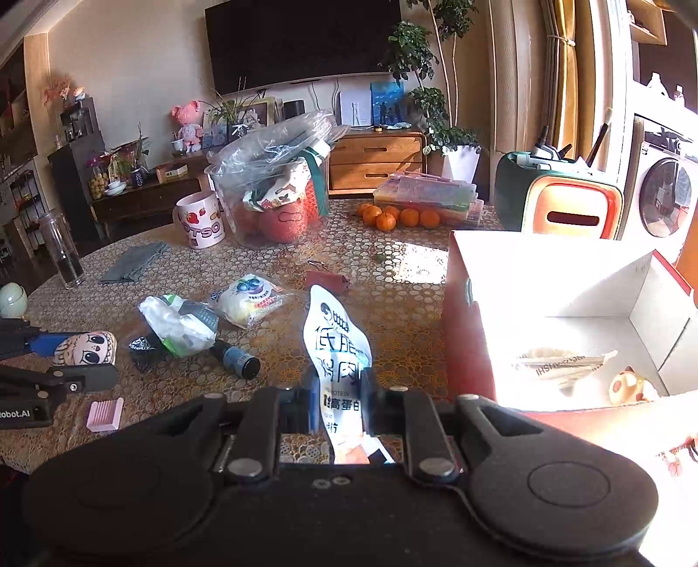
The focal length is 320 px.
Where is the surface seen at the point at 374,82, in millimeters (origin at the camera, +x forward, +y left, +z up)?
(1632, -193, 1287)

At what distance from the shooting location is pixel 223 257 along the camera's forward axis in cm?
53.2

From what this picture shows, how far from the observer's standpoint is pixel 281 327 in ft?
1.22

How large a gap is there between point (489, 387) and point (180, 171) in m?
2.19

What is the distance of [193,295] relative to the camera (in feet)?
1.46

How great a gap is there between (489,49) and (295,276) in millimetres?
1681

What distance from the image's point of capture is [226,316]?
13.92 inches

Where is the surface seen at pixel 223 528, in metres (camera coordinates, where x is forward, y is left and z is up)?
(0.040, 0.019, -0.037)

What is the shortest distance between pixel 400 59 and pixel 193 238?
4.762 ft

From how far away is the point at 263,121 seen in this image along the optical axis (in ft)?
5.96

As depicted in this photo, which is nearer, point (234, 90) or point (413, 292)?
point (413, 292)

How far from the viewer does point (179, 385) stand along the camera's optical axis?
30.7cm

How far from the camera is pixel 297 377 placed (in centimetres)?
30.7

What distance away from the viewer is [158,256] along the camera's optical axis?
22.64 inches

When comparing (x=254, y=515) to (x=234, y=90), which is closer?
(x=254, y=515)

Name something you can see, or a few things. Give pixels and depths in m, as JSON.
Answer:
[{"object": "small dark bottle", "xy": [238, 357], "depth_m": 0.301}, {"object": "white-green bag", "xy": [179, 322], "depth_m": 0.292}, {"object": "blueberry packet", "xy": [253, 298], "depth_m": 0.357}]

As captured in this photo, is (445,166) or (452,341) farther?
(445,166)

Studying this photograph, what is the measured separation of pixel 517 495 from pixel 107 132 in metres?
3.04
